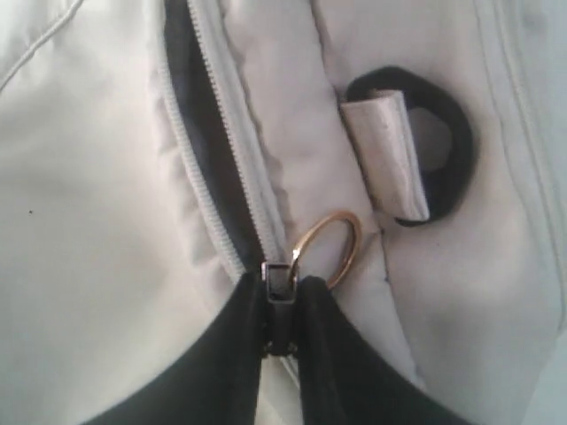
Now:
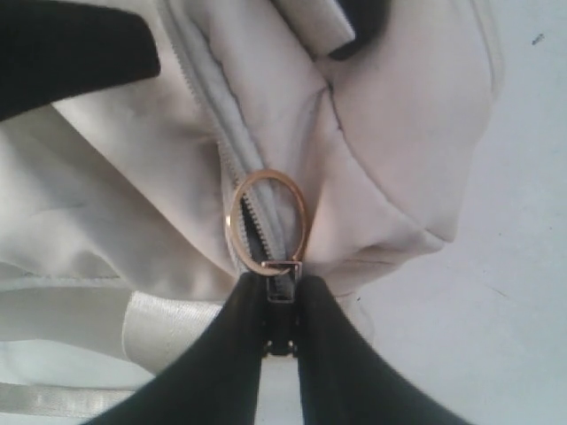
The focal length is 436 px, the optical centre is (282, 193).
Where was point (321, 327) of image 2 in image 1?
on the gripper
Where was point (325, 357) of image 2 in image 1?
on the gripper
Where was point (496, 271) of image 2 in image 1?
out of view
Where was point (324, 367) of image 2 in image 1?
on the gripper
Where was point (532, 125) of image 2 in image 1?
out of view
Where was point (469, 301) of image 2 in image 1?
out of view
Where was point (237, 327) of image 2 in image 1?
on the gripper
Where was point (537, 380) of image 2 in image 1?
out of view
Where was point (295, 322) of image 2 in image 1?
on the gripper
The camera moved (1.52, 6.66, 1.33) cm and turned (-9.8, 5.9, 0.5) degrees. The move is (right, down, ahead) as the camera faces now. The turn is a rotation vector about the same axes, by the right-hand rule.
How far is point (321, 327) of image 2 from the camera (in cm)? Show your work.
Match in image 1: it moves with the camera, so can't triangulate
Depth: about 8.9 cm
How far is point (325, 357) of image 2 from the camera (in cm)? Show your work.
Match in image 1: it moves with the camera, so can't triangulate
Depth: about 7.9 cm
